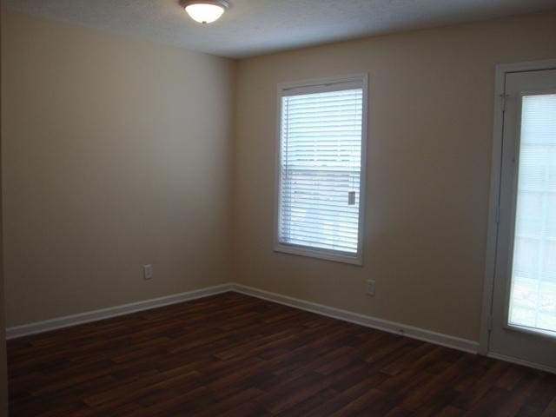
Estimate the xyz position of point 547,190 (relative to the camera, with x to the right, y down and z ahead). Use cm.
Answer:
(185, -12, 344)

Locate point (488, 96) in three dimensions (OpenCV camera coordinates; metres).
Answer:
(1.56, -0.83, 3.71)

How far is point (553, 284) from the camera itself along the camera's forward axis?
3441mm

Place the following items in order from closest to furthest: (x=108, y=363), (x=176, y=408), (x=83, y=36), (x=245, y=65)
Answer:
(x=176, y=408), (x=108, y=363), (x=83, y=36), (x=245, y=65)

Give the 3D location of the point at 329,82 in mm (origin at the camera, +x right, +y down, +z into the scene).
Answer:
(477, -1167, 4621)

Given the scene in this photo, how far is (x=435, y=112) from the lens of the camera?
157 inches

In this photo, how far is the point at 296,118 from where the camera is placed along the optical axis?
4941mm

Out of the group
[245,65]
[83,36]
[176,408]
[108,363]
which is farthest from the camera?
[245,65]

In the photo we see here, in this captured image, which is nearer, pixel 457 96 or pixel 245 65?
pixel 457 96

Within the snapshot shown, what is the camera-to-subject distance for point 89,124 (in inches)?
168

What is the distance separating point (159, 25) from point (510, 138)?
286 centimetres

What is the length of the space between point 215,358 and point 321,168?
2.04m

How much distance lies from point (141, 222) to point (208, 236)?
2.81ft

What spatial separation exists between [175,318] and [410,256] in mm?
2164

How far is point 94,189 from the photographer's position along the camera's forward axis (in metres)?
4.34

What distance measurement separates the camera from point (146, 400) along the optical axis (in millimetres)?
2971

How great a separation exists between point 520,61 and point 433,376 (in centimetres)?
229

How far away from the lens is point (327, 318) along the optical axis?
468 centimetres

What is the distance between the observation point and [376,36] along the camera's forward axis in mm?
4285

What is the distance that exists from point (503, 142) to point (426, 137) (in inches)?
24.1

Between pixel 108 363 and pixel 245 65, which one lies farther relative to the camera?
pixel 245 65

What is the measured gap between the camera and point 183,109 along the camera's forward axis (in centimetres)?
498
